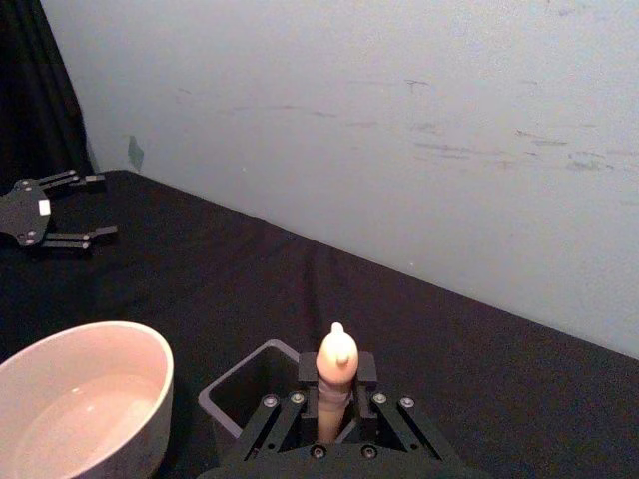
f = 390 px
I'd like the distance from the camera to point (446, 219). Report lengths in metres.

About 0.418 metres.

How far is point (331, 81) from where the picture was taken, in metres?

About 0.438 metres.

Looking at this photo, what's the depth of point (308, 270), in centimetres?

About 48.6 centimetres.

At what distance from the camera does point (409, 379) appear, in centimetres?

About 34.3 centimetres.

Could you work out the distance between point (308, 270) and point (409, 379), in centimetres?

About 19.0 centimetres.

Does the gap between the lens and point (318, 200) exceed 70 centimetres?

No.

